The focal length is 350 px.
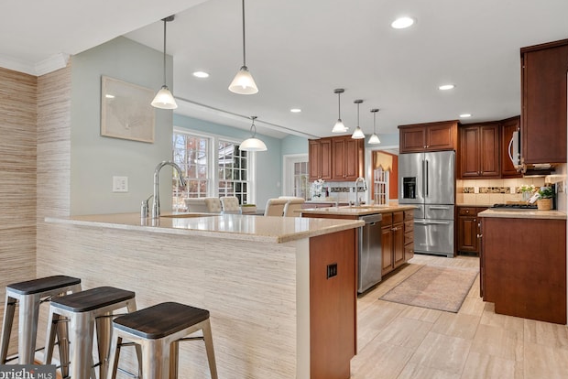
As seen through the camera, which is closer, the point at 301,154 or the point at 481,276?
the point at 481,276

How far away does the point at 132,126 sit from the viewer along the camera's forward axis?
2679mm

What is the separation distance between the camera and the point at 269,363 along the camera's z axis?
1.54 m

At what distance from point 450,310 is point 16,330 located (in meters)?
3.44

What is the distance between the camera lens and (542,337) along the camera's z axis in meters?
2.55

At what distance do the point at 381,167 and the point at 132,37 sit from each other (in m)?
6.46

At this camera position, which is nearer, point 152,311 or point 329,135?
point 152,311

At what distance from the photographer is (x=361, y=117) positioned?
569 cm

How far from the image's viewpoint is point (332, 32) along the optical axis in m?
2.68

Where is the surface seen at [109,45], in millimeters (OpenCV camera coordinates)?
(-1274, -1054, 2542)

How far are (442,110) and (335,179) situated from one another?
2812 mm

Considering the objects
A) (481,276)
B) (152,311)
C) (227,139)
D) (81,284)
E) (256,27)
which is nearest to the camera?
(152,311)

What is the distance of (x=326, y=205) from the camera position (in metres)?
7.23

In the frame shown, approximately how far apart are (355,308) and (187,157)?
5083 mm

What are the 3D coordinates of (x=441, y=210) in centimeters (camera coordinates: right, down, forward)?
(267, 35, 589)

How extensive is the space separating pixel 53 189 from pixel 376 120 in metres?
4.86

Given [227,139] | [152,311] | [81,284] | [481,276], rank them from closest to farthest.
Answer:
[152,311] < [81,284] < [481,276] < [227,139]

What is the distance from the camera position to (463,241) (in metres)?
5.88

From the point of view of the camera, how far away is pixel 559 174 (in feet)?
10.9

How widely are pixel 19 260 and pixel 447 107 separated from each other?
5.20m

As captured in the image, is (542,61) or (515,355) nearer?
(515,355)

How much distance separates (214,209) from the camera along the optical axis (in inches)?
183

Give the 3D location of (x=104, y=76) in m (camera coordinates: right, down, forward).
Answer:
(-1.28, -0.81, 2.49)
